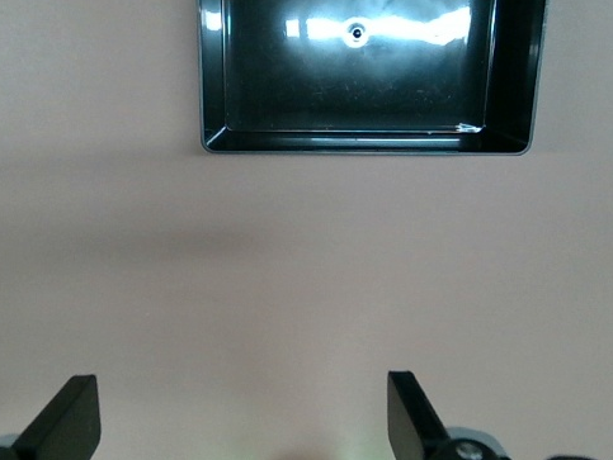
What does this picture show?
A shiny black rectangular tray sits on a plain pale surface, with two dark gripper fingers reaching in from the bottom edge.
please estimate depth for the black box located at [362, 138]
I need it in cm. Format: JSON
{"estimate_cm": 56.4}
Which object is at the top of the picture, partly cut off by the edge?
A black rectangular tray
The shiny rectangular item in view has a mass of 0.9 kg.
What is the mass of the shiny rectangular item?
0.9 kg
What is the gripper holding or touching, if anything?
The gripper isn't holding anything.
